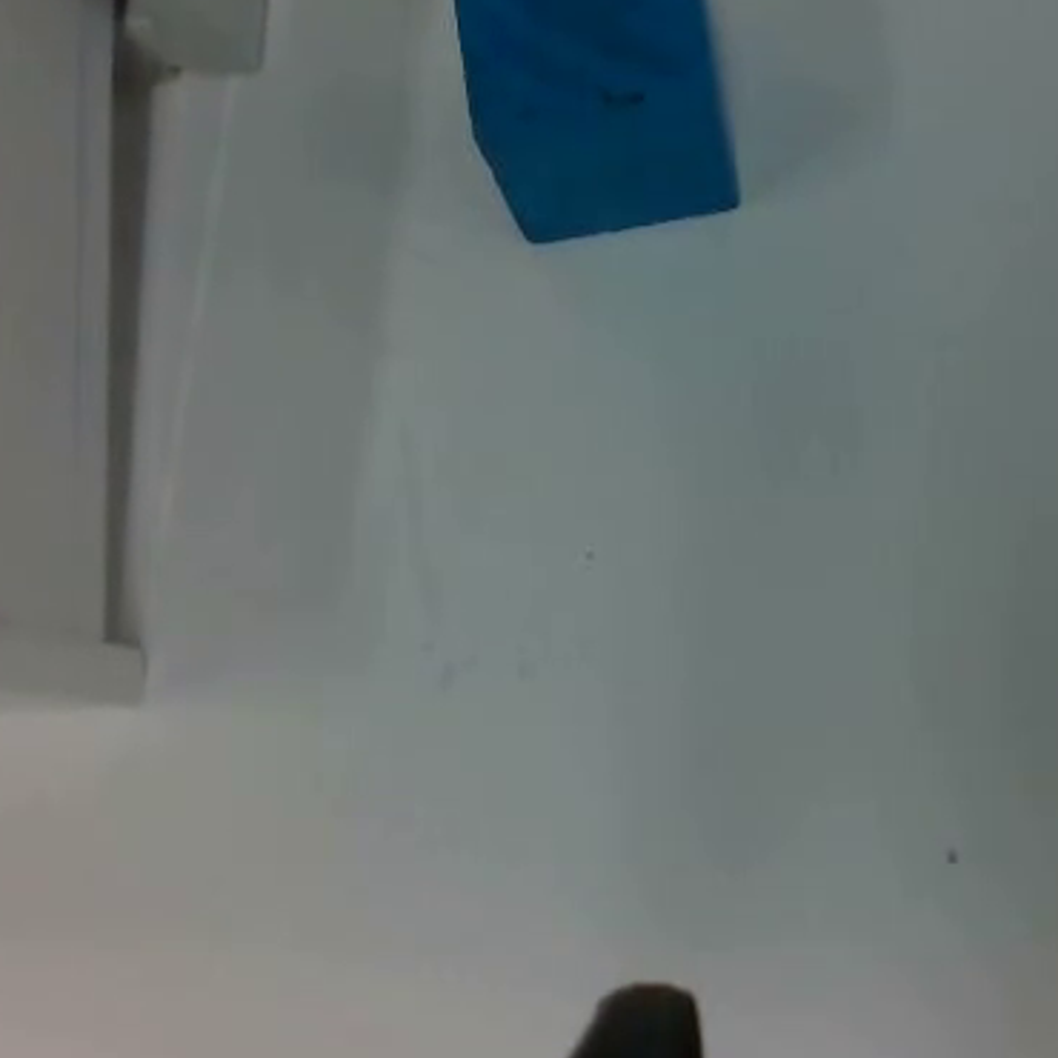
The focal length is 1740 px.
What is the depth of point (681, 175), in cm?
37.5
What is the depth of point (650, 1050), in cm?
10.5
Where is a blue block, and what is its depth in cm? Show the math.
Pixel: (593, 61)
Endpoints: (467, 84), (712, 42)
Span in the image = sqrt((712 - 467)**2 + (84 - 42)**2) = 249 px
Actual span ~ 5.0 cm
Distance = focal length * actual span / span in the image = 1740 * 5.0 / 249 = 34.9 cm
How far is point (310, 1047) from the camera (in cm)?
35.6
